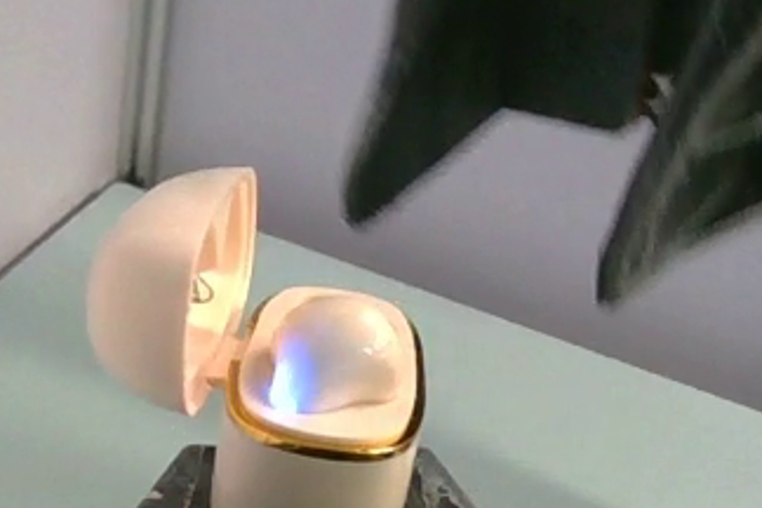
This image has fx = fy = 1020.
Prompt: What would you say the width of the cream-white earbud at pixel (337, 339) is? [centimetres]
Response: 1.4 cm.

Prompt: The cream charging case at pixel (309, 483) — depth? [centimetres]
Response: 10.7 cm.

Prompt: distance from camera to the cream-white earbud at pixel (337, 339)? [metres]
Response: 0.112 m.

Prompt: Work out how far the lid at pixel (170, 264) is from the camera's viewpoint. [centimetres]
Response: 10.9 cm.

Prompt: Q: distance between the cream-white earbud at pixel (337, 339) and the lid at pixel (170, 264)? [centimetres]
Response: 2.0 cm.

